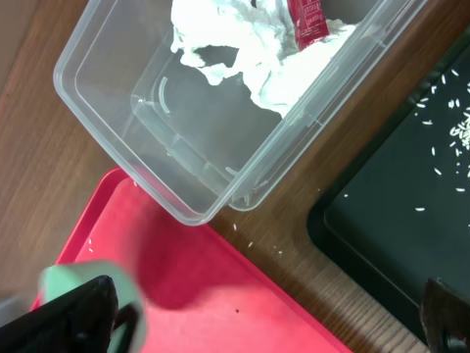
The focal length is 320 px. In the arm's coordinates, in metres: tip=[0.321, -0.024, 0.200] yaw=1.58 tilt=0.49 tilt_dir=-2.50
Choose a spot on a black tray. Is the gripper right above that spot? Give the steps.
Black tray: pixel (396, 245)
Going straight down, the gripper lands at: (336, 206)
Gap right in the picture ≈ 0.052 m
Gap up in the picture ≈ -0.032 m
Picture right, in the arm's axes = (cos(yaw), sin(yaw)) = (cos(1.58), sin(1.58)) = (-0.009, 1.000)
Picture up, in the arm's axes = (-sin(yaw), cos(yaw)) = (-1.000, -0.009)
Move = gap right * picture right + gap up * picture up = 0.052 * (-0.009, 1.000) + (-0.032) * (-1.000, -0.009) = (0.032, 0.052) m
New position = tip + move = (0.321, -0.024) + (0.032, 0.052) = (0.353, 0.028) m
Length of the move = sqrt(0.032^2 + 0.052^2) = 0.061 m
Lined up (within 0.02 m)? 0.061 >= 0.02, so no
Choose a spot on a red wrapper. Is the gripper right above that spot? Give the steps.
Red wrapper: pixel (306, 25)
Going straight down, the gripper lands at: (336, 206)
Gap right in the picture ≈ -0.022 m
Gap up in the picture ≈ 0.150 m
Picture right, in the arm's axes = (cos(yaw), sin(yaw)) = (cos(1.58), sin(1.58)) = (-0.009, 1.000)
Picture up, in the arm's axes = (-sin(yaw), cos(yaw)) = (-1.000, -0.009)
Move = gap right * picture right + gap up * picture up = -0.022 * (-0.009, 1.000) + 0.150 * (-1.000, -0.009) = (-0.150, -0.023) m
New position = tip + move = (0.321, -0.024) + (-0.150, -0.023) = (0.171, -0.047) m
Length of the move = sqrt((-0.150)^2 + (-0.023)^2) = 0.152 m
Lined up (within 0.02 m)? 0.152 >= 0.02, so no
